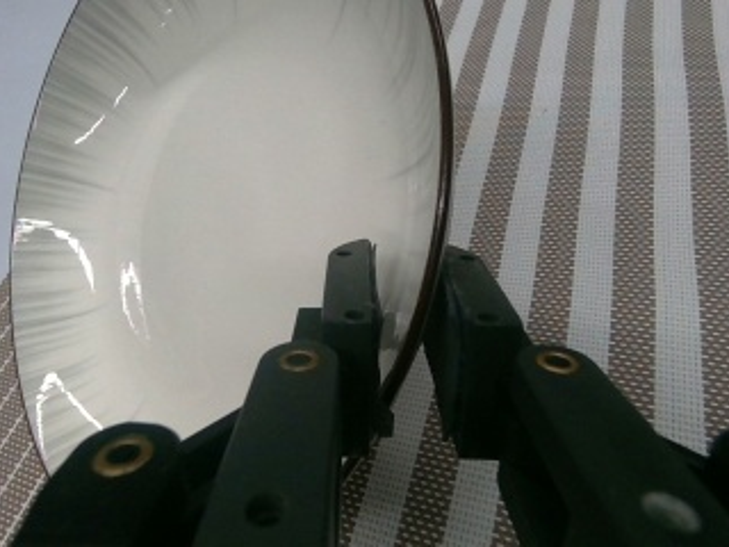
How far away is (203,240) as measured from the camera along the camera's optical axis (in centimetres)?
17.0

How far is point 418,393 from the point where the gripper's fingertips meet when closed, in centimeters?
4.4

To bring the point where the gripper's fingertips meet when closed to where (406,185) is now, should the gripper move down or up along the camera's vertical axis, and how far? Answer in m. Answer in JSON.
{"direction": "up", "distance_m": 0.025}

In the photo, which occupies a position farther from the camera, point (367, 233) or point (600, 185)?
point (600, 185)

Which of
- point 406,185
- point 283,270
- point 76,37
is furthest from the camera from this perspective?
point 76,37

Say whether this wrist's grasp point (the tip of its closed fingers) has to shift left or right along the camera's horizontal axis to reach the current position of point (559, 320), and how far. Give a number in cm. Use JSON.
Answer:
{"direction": "right", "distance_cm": 4.9}

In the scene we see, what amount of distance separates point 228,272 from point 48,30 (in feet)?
1.23

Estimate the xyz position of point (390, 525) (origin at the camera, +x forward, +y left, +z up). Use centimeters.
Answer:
(12.7, -0.7, -6.5)

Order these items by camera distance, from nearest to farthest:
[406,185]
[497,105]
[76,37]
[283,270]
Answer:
[406,185] < [283,270] < [76,37] < [497,105]

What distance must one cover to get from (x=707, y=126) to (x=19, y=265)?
0.25 meters

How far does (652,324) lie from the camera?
0.455 ft

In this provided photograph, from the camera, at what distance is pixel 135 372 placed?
0.541 ft

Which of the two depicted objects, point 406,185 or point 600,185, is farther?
point 600,185

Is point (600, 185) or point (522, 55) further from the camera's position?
point (522, 55)

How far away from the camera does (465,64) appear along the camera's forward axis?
0.751 feet

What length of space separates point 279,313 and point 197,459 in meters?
0.08

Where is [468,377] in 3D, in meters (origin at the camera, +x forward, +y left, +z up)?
(0.075, -0.016, -0.016)

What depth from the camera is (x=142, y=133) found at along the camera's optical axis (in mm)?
180

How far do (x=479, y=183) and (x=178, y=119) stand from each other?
0.11 m

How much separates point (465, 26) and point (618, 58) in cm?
7.7

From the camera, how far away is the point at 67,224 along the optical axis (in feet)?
0.60

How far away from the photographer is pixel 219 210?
167 millimetres

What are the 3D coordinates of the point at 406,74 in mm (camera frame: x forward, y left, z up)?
(103, -9, 42)

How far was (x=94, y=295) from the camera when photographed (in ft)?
0.59

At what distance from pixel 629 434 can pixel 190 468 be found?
0.169 feet

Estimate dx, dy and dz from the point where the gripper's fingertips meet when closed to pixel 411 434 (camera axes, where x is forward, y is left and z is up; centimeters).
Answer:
(2.7, -0.5, -3.9)

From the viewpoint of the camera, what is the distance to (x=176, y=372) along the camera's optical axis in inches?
6.32
